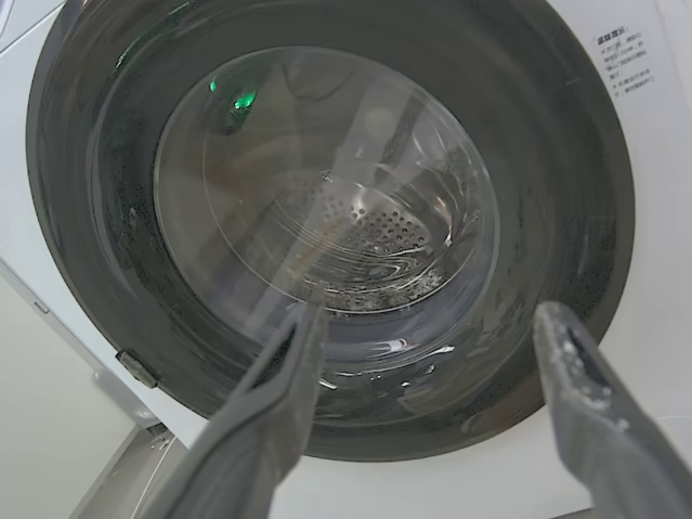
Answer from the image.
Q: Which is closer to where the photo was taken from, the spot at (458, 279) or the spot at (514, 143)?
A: Looking at the spot at (458, 279) and the spot at (514, 143), what sits nearer the lens is the spot at (514, 143).
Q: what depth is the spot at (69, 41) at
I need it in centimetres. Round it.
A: The distance from the camera to the spot at (69, 41) is 43 centimetres.
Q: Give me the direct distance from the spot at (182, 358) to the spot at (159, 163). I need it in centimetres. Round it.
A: The segment joining the spot at (182, 358) and the spot at (159, 163) has a length of 20 centimetres.
